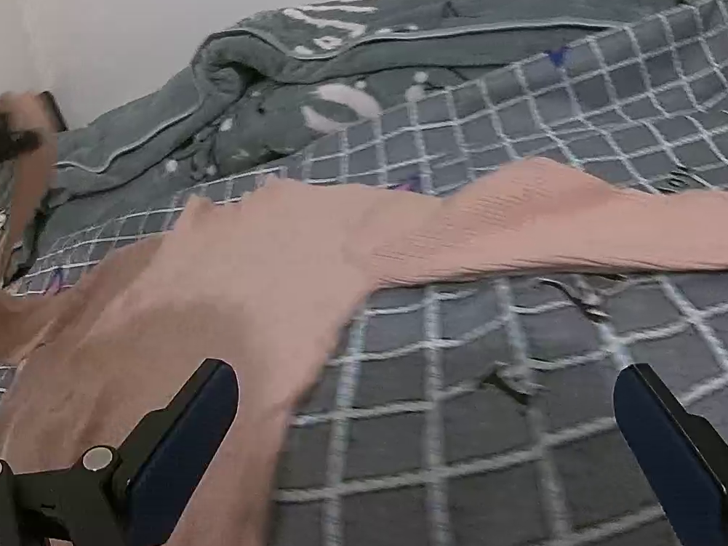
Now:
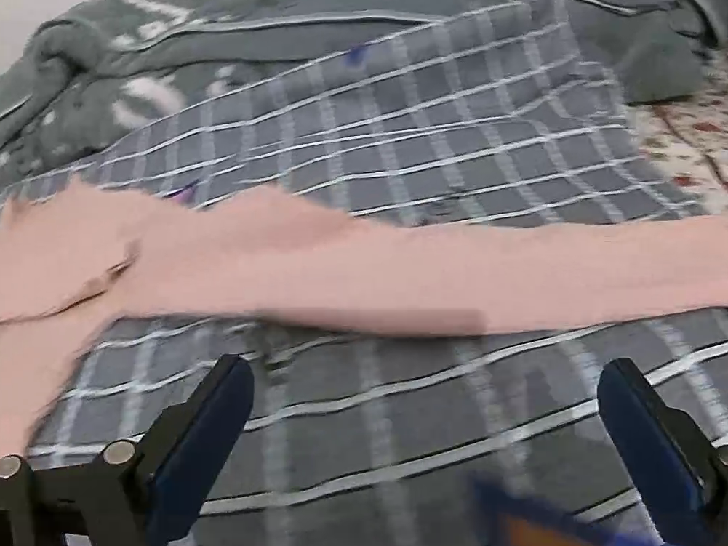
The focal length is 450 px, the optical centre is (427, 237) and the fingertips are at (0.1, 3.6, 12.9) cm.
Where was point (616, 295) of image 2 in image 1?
out of view
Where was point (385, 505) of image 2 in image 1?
out of view
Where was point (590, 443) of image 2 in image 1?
out of view
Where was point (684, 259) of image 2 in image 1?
out of view
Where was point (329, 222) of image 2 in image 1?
[601, 189]
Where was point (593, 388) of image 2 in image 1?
out of view
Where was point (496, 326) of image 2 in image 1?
out of view
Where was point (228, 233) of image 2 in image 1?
[490, 207]
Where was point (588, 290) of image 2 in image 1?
out of view
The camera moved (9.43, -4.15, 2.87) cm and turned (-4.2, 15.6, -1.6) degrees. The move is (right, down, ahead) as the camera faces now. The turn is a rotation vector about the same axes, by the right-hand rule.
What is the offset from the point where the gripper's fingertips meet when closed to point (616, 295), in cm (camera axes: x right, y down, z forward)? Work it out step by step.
In image 1: out of view, so can't triangulate
Estimated depth: about 20.7 cm
Right of the camera: about 9.4 cm
Down from the camera: about 2.9 cm
Offset = (right, down, depth) - fingertips = (9.4, 2.9, 20.7) - (0.1, 3.6, 12.9) = (9.3, -0.7, 7.8) cm
Is that point where the fingertips would close? no
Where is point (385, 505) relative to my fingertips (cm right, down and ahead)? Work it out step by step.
In image 1: out of view, so can't triangulate
Estimated depth: about 14.1 cm
Right of the camera: about -1.5 cm
Down from the camera: about 9.7 cm
Offset = (right, down, depth) - fingertips = (-1.5, 9.7, 14.1) - (0.1, 3.6, 12.9) = (-1.6, 6.1, 1.2) cm
Is that point where the fingertips would close? no
